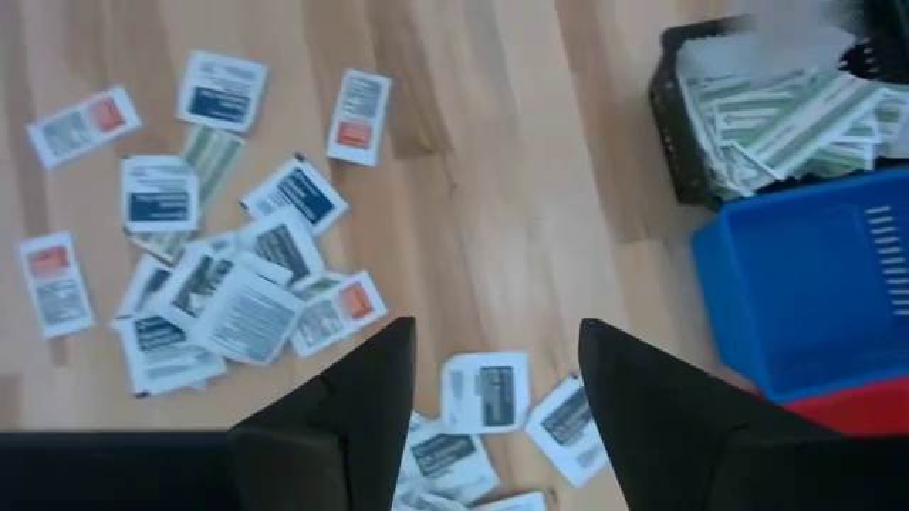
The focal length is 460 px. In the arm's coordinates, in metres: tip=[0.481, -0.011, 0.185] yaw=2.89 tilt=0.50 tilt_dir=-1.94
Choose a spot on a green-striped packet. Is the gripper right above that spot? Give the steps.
Green-striped packet: at (841, 97)
Spot straight below the gripper: (455, 325)
Gap right in the picture ≈ 0.230 m
Gap up in the picture ≈ 0.137 m
Picture right, in the arm's axes = (cos(yaw), sin(yaw)) = (cos(2.89), sin(2.89)) = (-0.969, 0.249)
Picture up, in the arm's axes = (-sin(yaw), cos(yaw)) = (-0.249, -0.969)
Move = gap right × picture right + gap up × picture up = 0.230 × (-0.969, 0.249) + 0.137 × (-0.249, -0.969) = (-0.257, -0.075) m
Target = tip + move = (0.481, -0.011) + (-0.257, -0.075) = (0.224, -0.086) m
Length of the move = √((-0.257)² + (-0.075)²) = 0.268 m
Lined up (within 0.02 m)? 0.268 ≥ 0.02, so no
